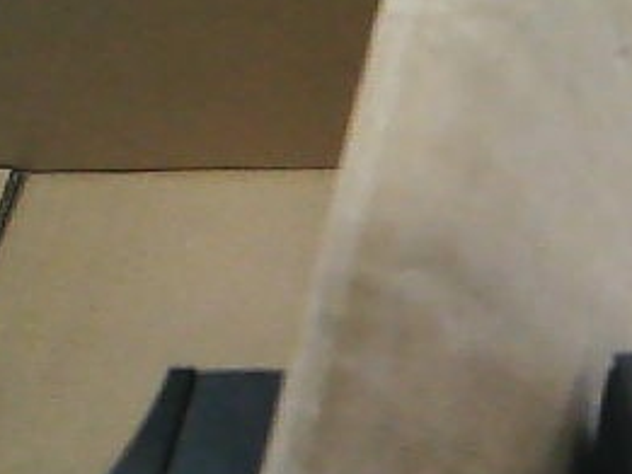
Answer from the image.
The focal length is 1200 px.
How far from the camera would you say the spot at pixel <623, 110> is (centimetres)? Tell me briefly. Relative to the camera, the spot at pixel <623, 110> sits at a depth of 11.6 cm.
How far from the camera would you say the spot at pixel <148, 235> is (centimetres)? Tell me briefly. Relative to the camera, the spot at pixel <148, 235> sits at a depth of 40.8 cm.
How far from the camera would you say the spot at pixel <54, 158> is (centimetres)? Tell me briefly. Relative to the camera, the spot at pixel <54, 158> sits at a depth of 38.2 cm.
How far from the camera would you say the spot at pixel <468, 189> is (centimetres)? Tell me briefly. Relative to the camera, the spot at pixel <468, 189> sits at a depth of 9.2 cm.
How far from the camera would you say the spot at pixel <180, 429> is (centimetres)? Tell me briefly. Relative to the camera, the spot at pixel <180, 429> sits at a depth of 9.6 cm.
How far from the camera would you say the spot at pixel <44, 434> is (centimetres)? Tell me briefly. Relative to the camera, the spot at pixel <44, 434> sits at a depth of 39.5 cm.
